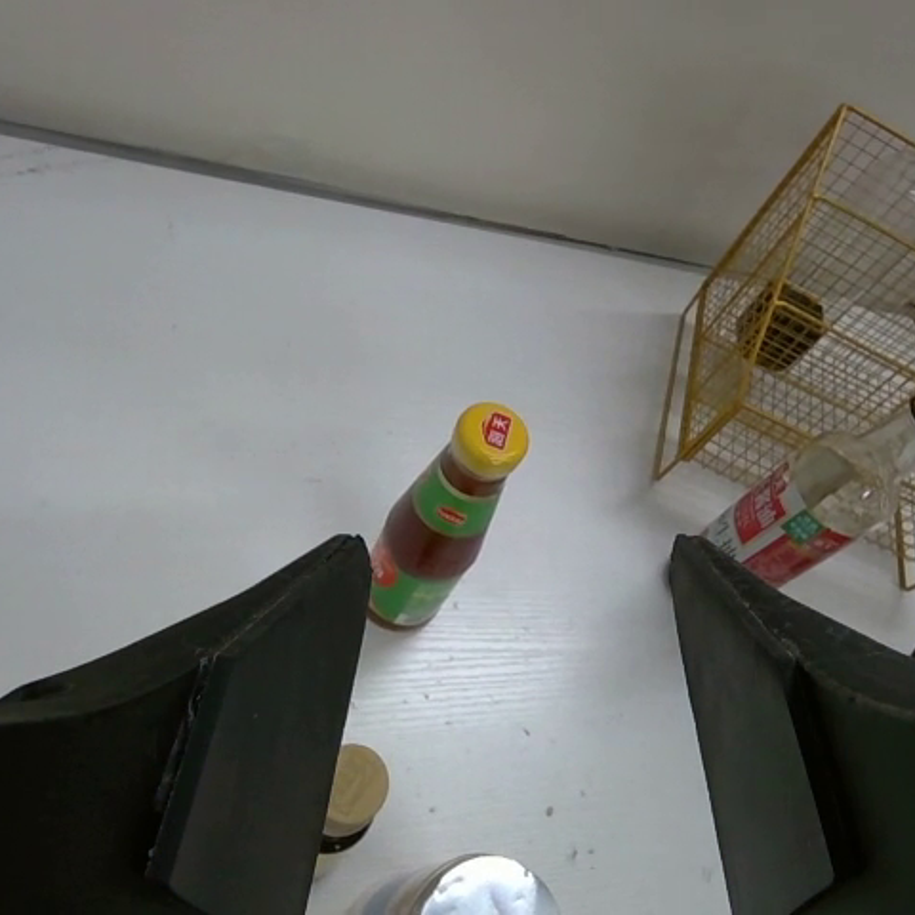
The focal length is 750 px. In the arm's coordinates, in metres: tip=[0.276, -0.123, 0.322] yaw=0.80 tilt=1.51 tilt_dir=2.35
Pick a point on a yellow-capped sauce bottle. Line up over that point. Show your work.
Yellow-capped sauce bottle: pixel (435, 528)
Going straight down, the gripper lands at: (366, 753)
Gap right in the image ≈ 0.021 m
Gap up in the image ≈ 0.113 m
Image right, in the arm's axes = (cos(yaw), sin(yaw)) = (cos(0.80), sin(0.80)) = (0.697, 0.717)
Image up, in the arm's axes = (-sin(yaw), cos(yaw)) = (-0.717, 0.697)
Move = gap right × image right + gap up × image up = 0.021 × (0.697, 0.717) + 0.113 × (-0.717, 0.697) = (-0.066, 0.094) m
New position = tip + move = (0.276, -0.123) + (-0.066, 0.094) = (0.210, -0.029) m
Distance to move = √((-0.066)² + 0.094²) = 0.115 m
Lined up already (within 0.02 m)? 0.115 ≥ 0.02, so no
